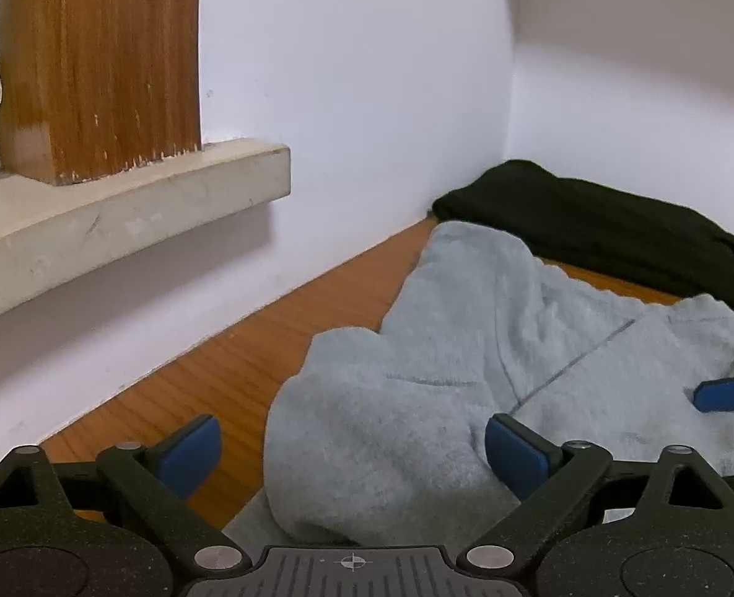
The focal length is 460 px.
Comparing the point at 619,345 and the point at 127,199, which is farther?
the point at 619,345

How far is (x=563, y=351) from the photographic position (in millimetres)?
256

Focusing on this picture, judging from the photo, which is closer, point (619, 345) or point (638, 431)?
point (638, 431)

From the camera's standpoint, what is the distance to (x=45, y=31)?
0.415 feet

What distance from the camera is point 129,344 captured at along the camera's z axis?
0.711 feet

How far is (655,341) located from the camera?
0.267 metres

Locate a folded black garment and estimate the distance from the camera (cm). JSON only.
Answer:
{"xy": [609, 231], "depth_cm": 43.4}

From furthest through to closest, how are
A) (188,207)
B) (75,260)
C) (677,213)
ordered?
(677,213), (188,207), (75,260)

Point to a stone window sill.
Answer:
(52,251)

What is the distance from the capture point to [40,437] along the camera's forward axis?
0.177 meters

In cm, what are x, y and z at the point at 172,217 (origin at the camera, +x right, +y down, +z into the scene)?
(-7.9, -3.3, 17.5)

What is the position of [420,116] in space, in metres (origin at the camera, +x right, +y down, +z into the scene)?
(0.051, -0.171, 0.410)

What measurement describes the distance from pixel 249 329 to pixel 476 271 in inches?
6.25

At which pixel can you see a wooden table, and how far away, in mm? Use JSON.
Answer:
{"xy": [195, 399], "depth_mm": 219}

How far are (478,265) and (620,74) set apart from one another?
45.5 cm

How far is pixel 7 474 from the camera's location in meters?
0.070

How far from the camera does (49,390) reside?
0.586ft

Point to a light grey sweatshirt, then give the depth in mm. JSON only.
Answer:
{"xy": [441, 380], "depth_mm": 224}

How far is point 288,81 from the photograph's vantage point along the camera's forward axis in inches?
10.14

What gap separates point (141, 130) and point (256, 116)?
8.7 cm

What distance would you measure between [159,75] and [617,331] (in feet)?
1.010
